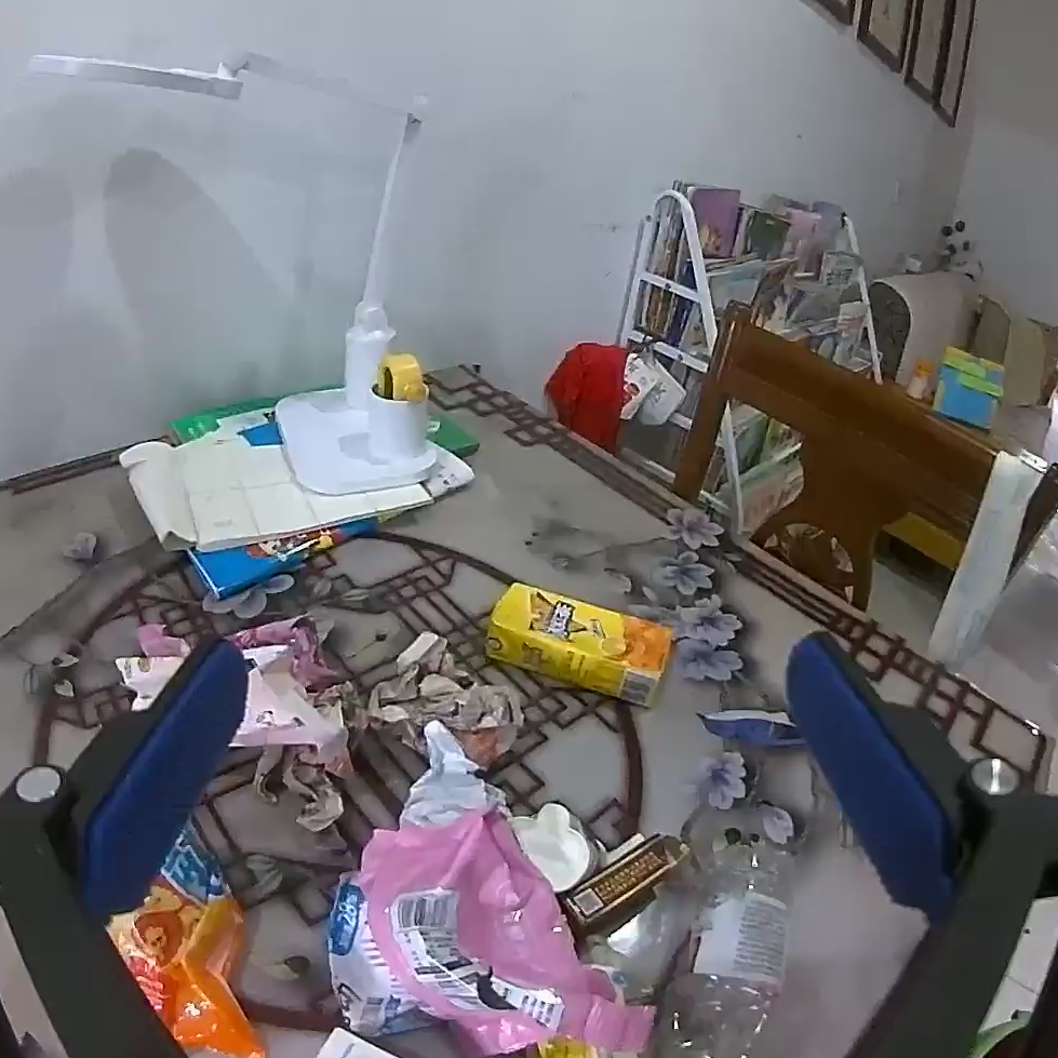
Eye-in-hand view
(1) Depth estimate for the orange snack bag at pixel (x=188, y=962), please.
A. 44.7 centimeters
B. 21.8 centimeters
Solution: B. 21.8 centimeters
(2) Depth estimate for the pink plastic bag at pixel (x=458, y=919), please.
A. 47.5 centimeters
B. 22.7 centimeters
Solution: B. 22.7 centimeters
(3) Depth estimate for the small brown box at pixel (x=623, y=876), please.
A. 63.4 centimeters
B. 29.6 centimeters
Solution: B. 29.6 centimeters
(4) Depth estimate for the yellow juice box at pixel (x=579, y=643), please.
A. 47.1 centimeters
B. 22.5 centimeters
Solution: A. 47.1 centimeters
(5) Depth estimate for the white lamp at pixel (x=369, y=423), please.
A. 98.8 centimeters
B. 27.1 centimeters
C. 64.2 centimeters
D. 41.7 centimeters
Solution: C. 64.2 centimeters
